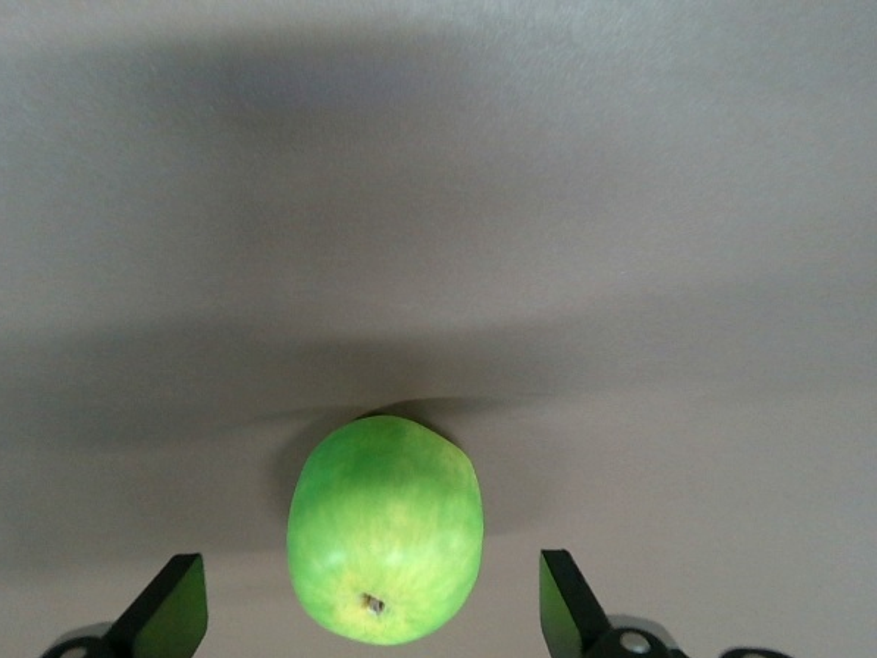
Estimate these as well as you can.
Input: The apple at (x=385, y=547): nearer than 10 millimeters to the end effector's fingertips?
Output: No
